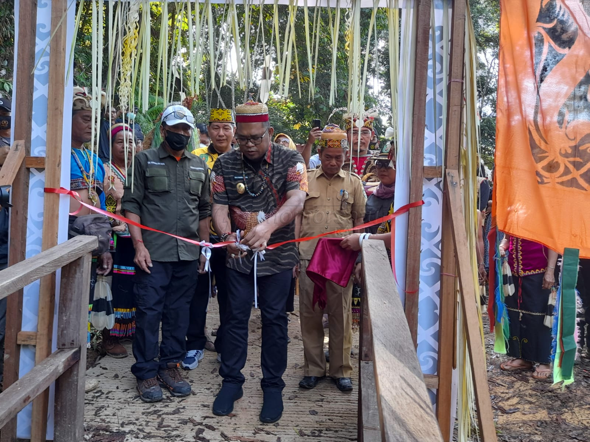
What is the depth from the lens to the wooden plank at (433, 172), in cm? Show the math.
Opposite edges: (423, 172), (442, 172)
True span across the line of sight ≈ 10.5 cm
Span in the image = 442 - 423 = 19 px
Focal length ≈ 520 px
Distance = focal length × true span / span in the image = 520 × 10.5 / 19 = 287.4 cm
